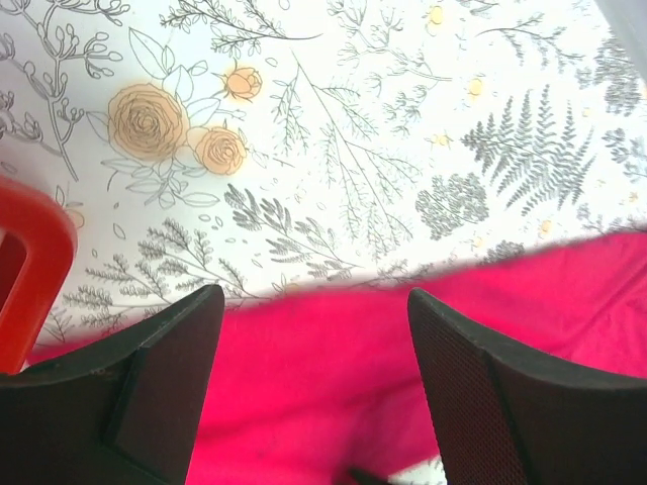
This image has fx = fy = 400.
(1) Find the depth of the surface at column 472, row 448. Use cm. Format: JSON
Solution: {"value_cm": 8.7}
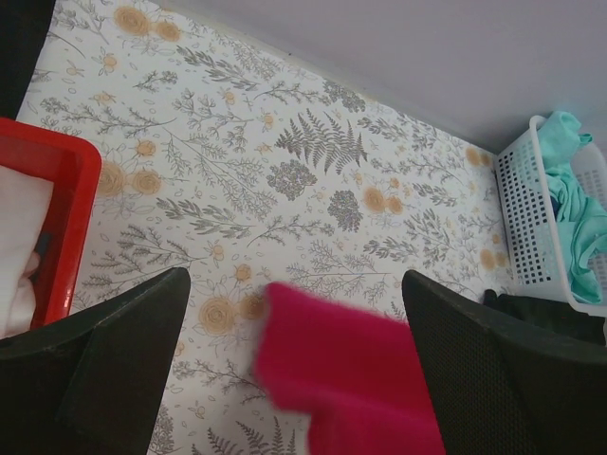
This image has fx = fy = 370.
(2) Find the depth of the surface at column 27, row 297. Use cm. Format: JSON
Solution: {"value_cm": 27.2}
